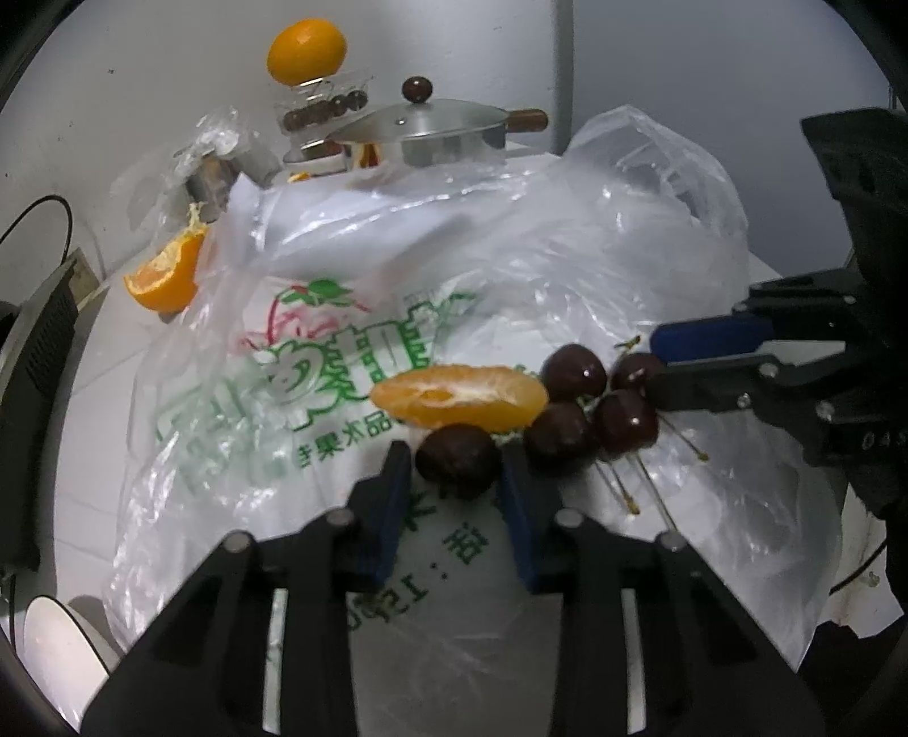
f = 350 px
[request] Which direction, right or left, would a robot push the orange wedge seen at [490, 397] to get it to the plastic bag seen at [253, 428]?
A. right B. left
[reply] B
[request] For the plastic bag seen at [253, 428] to end up at the dark cherry seen at [458, 456], does it shift right or left?
A. left B. right
[reply] B
[request] Can you confirm whether the dark cherry seen at [458, 456] is narrower than 4 cm?
A. No B. Yes
[reply] B
